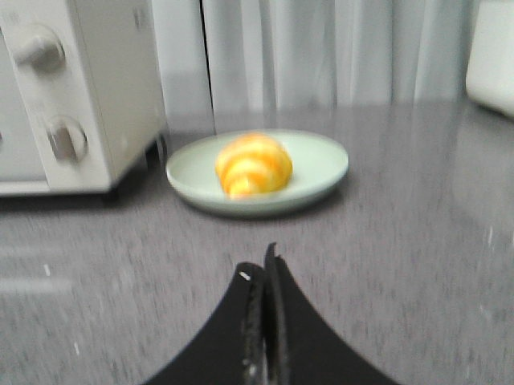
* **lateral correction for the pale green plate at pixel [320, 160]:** Right.
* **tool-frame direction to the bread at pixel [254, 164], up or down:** Down.
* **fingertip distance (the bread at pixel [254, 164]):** 27.7 centimeters.
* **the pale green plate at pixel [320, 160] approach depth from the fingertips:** 35.0 centimeters.
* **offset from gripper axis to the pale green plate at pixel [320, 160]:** Right 7.2 centimeters, then down 6.7 centimeters.
